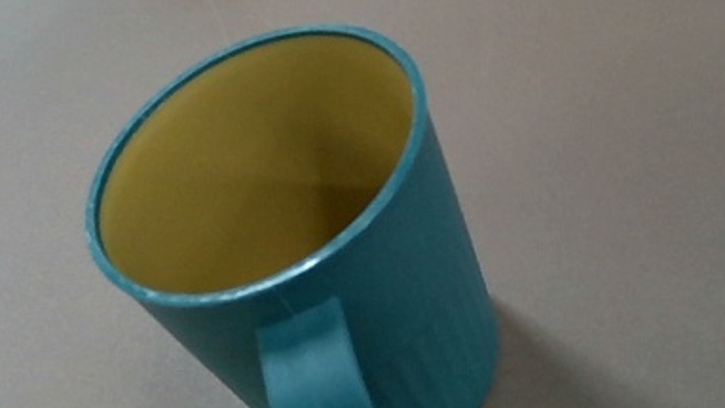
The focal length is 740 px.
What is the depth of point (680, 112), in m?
0.249
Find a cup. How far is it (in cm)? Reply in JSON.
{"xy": [281, 234], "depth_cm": 22.7}
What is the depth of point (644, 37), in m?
0.280
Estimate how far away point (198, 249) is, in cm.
20.1
